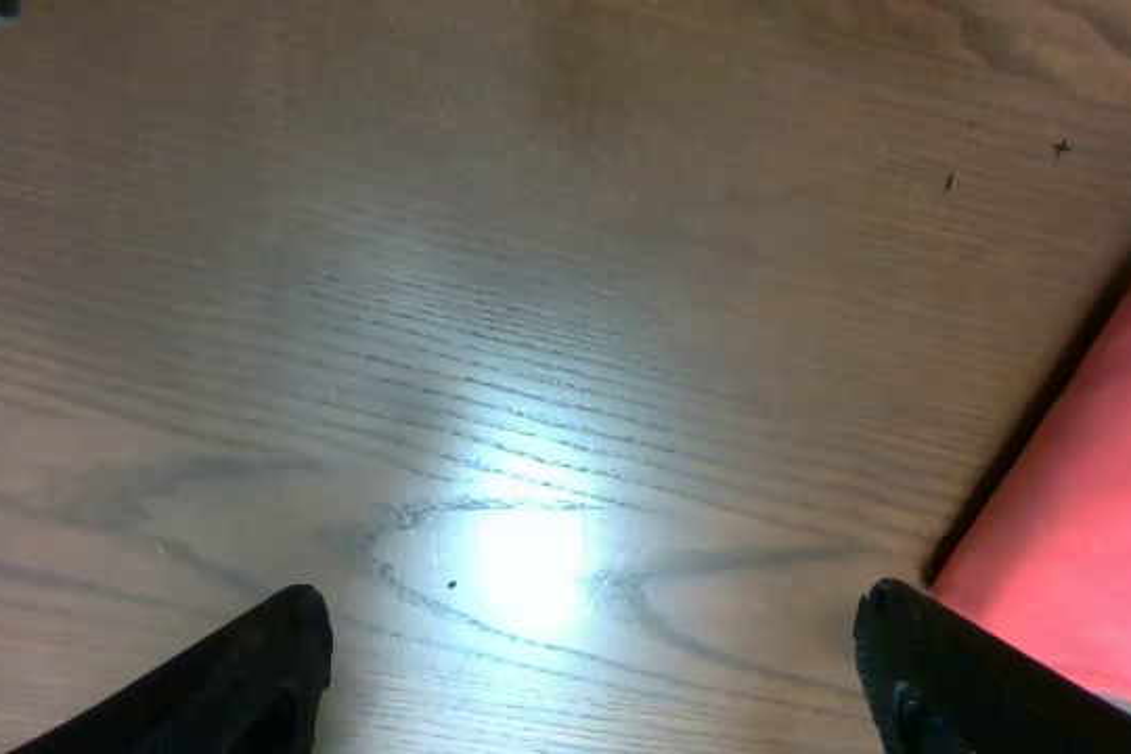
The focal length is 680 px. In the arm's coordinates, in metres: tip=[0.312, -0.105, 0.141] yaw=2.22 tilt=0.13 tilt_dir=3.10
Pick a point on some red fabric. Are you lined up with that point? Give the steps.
Red fabric: at (1104, 564)
Going straight down, the gripper lands at: (558, 319)
Gap right in the picture ≈ 0.204 m
Gap up in the picture ≈ -0.087 m
Picture right, in the arm's axes = (cos(yaw), sin(yaw)) = (cos(2.22), sin(2.22)) = (-0.605, 0.797)
Picture up, in the arm's axes = (-sin(yaw), cos(yaw)) = (-0.797, -0.605)
Move = gap right × picture right + gap up × picture up = 0.204 × (-0.605, 0.797) + (-0.087) × (-0.797, -0.605) = (-0.054, 0.215) m
Target = tip + move = (0.312, -0.105) + (-0.054, 0.215) = (0.258, 0.110) m
Length of the move = √((-0.054)² + 0.215²) = 0.222 m
Lined up (within 0.02 m)? 0.222 ≥ 0.02, so no
